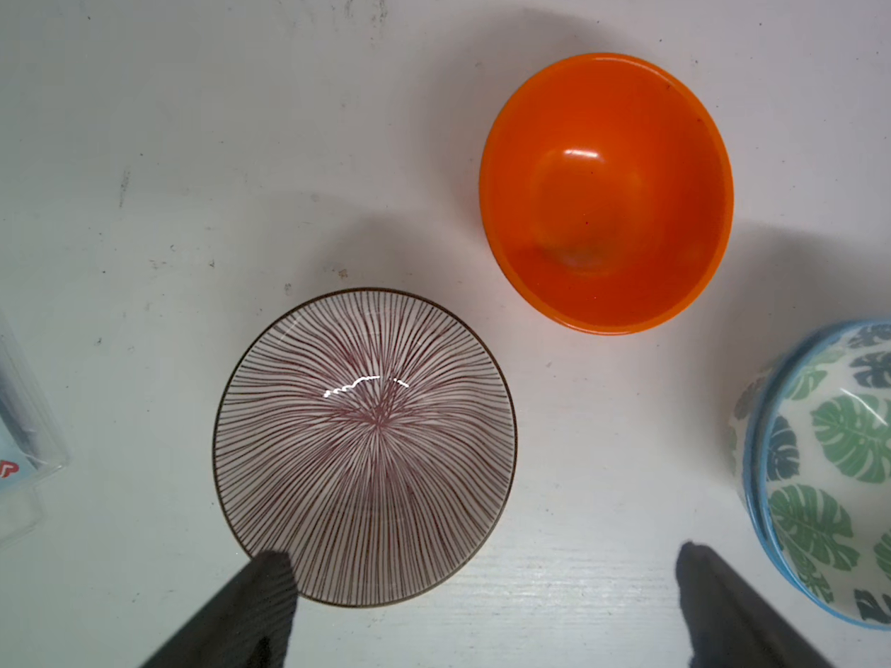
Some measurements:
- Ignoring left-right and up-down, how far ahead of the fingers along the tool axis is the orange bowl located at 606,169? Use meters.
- The approach depth from the fingertips to the orange bowl located at 606,169 is about 0.184 metres.
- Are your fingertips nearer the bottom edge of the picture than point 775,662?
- No.
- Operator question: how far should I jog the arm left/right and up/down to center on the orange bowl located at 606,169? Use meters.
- Aligning the claw with the orange bowl located at 606,169 in the gripper frame takes 0.061 metres to the right and 0.034 metres up.
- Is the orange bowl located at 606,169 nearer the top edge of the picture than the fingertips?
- Yes.
